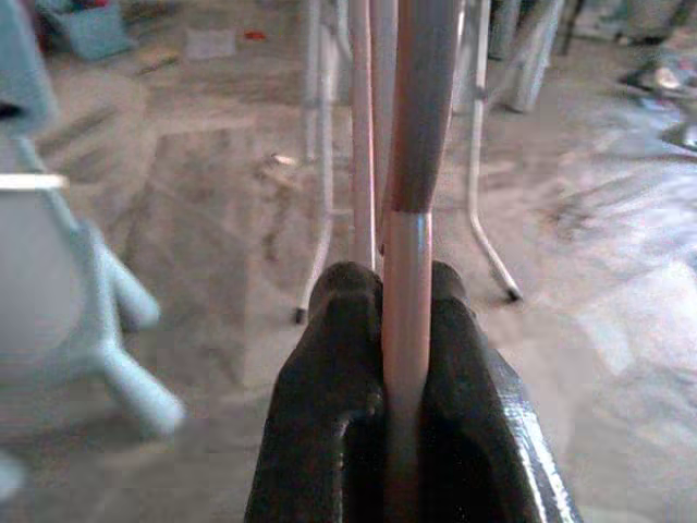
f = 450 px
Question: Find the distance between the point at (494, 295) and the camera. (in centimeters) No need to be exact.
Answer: Estimated at 103 cm.

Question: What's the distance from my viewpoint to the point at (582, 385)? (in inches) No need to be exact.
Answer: About 35 in.

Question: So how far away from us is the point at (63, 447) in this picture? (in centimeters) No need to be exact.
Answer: Maybe 81 cm.

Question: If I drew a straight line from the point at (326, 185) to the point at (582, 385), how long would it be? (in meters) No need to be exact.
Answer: That's roughly 0.66 m.

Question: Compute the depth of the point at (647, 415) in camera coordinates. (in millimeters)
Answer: That's 859 mm.

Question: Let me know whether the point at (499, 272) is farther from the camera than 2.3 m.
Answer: no

